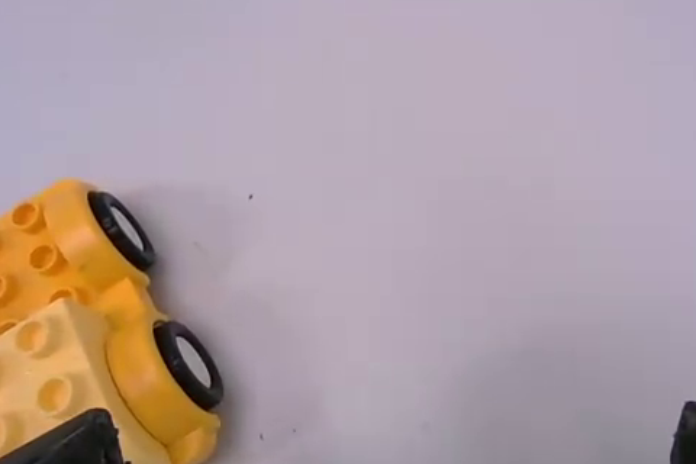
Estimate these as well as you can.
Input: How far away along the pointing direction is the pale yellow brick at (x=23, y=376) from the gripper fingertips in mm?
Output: About 33 mm.
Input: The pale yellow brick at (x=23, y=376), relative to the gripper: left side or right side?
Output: Left.
